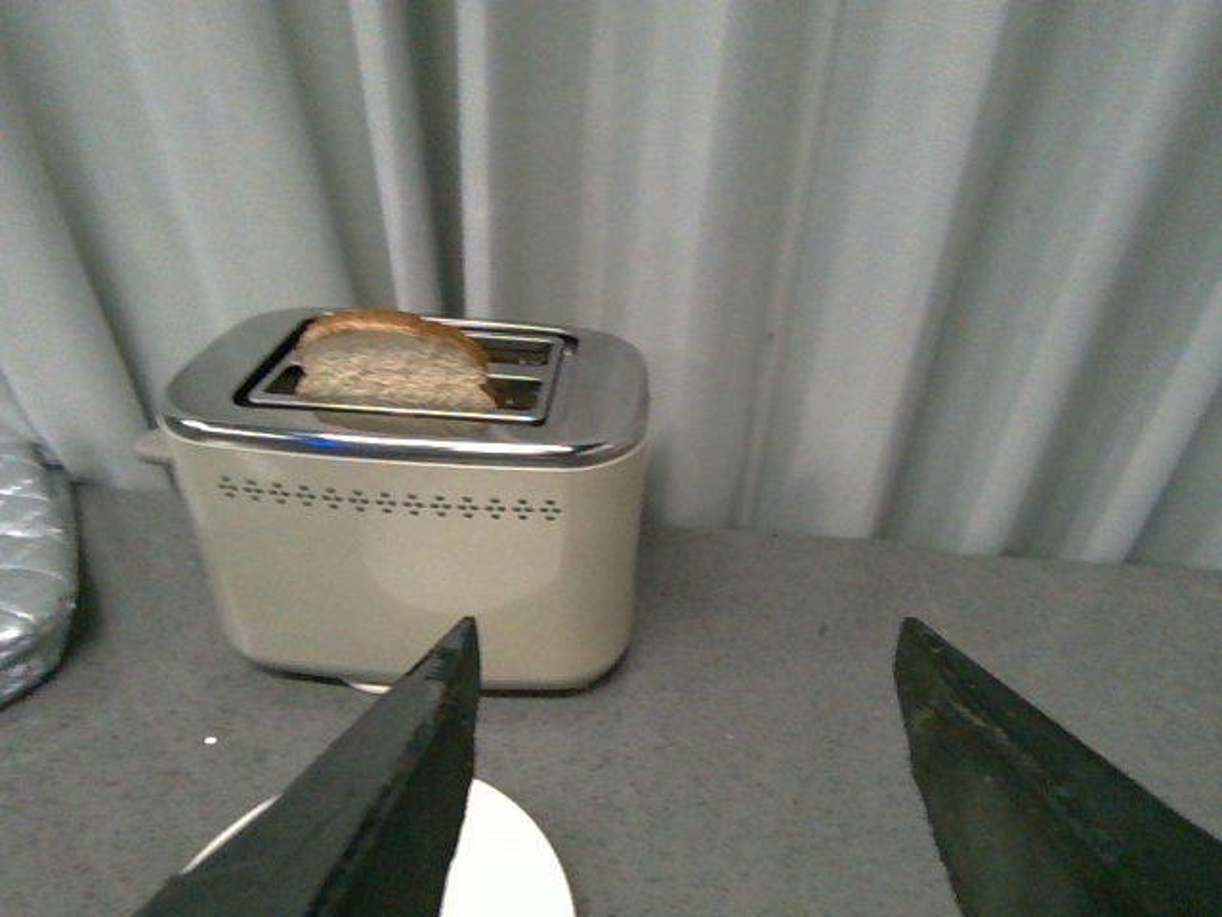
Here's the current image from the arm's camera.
<question>What's the minimum gripper opening that fits around the bread? Use centimetres. Number only.</question>
<answer>4.7</answer>
<question>what is distance between the toaster @ (411, 543) and the bread @ (392, 363)
Use centimetres. Number only.</question>
<answer>9.1</answer>
<question>how big is the bread lengthwise
Use centimetres. Number only.</question>
<answer>9.6</answer>
<question>Can you tell how far the toaster is from the camera? Use centimetres. Number only.</question>
<answer>38.8</answer>
<question>Can you tell how far the bread is from the camera? Use centimetres. Number only.</question>
<answer>37.7</answer>
